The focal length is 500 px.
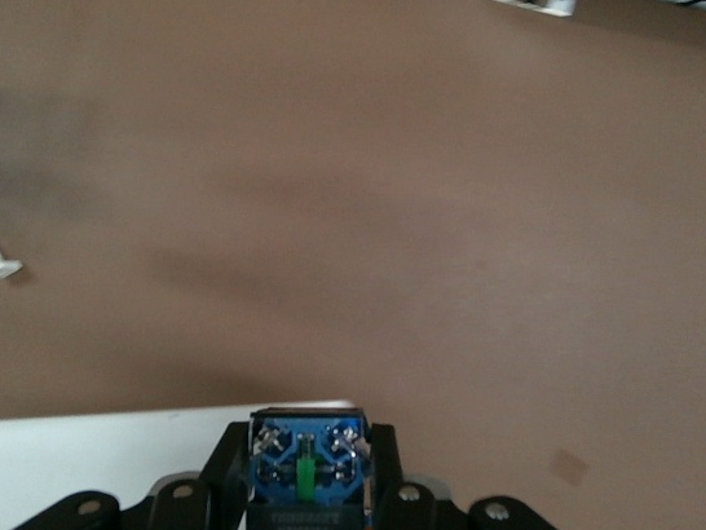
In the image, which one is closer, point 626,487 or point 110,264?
point 626,487

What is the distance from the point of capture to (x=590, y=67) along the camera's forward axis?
0.494 m

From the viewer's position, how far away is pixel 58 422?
0.285 meters

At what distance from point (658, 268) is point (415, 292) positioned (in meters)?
0.227

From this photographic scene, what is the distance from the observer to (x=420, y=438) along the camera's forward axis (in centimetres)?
46.4

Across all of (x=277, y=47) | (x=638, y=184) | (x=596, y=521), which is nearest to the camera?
(x=596, y=521)

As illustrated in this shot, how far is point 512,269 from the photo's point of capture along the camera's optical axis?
476 mm

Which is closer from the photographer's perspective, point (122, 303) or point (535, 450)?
point (535, 450)

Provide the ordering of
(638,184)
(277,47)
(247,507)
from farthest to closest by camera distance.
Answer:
(277,47) > (638,184) > (247,507)

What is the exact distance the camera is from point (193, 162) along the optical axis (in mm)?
512

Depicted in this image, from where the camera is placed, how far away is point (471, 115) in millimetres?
496

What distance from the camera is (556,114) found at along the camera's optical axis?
0.491m

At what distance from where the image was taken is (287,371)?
1.572 ft

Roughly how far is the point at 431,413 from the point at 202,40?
1.465ft

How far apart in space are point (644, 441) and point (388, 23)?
47.0 centimetres

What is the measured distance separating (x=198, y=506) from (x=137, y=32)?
0.558 meters

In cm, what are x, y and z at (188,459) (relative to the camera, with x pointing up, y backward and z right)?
(-11.3, -28.7, -9.6)

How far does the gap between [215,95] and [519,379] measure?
1.359 feet

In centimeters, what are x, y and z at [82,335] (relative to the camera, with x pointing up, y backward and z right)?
(-7.1, -49.8, -27.4)

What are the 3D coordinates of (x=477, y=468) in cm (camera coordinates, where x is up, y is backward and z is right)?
(-18.7, -45.7, 11.4)

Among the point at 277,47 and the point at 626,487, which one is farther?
the point at 277,47

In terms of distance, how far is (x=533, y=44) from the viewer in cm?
50.1

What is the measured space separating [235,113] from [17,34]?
0.271 meters
